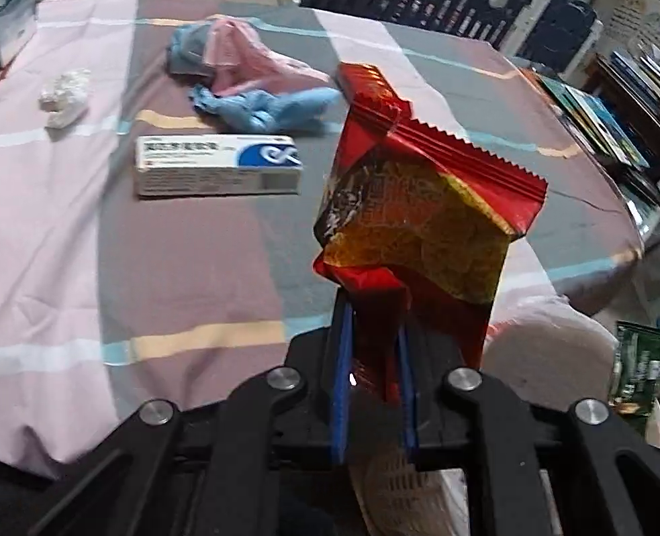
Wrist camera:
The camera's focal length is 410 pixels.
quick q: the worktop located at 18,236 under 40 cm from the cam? Yes.
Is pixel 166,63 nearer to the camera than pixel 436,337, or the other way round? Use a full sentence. Pixel 436,337 and pixel 166,63 differ in depth, and the closer of them is pixel 436,337.
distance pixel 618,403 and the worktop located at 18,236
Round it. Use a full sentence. The actual distance between pixel 618,403 and the worktop located at 18,236 is close to 46 cm.
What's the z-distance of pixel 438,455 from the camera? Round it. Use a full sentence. In camera coordinates, pixel 438,455 has a depth of 7 cm.
